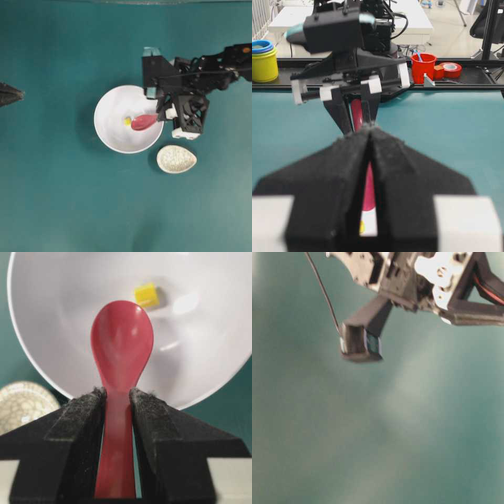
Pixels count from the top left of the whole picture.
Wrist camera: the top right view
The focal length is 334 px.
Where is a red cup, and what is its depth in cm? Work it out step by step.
Position in the image: (424, 66)
Opposite edges: (412, 66), (434, 70)
Span in pixels = sqrt((434 - 412)^2 + (70 - 66)^2) = 22 px
Real span: about 5.6 cm
Distance from the camera = focal length * real span / span in pixels = 334 * 5.6 / 22 = 85.0 cm
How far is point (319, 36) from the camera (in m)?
0.331
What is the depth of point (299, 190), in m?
0.062
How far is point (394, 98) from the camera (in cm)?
76.8
